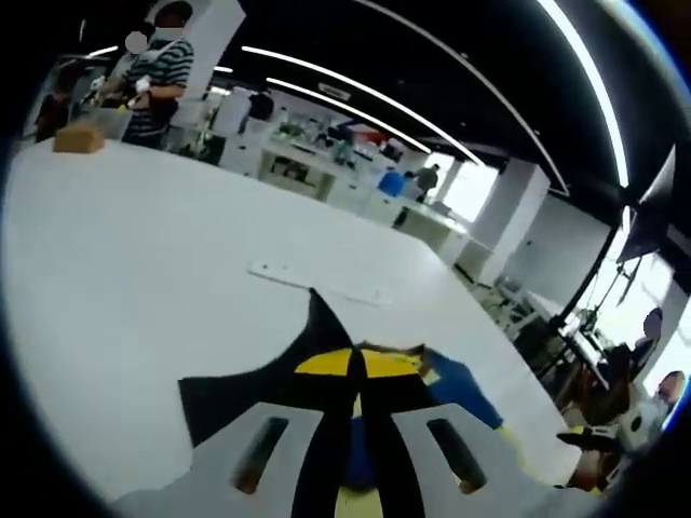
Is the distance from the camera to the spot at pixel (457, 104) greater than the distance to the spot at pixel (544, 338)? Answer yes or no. yes
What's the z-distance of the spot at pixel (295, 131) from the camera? 499 cm
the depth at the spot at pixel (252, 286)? 34 cm
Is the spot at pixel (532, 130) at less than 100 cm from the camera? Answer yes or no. no
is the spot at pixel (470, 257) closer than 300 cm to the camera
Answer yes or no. no
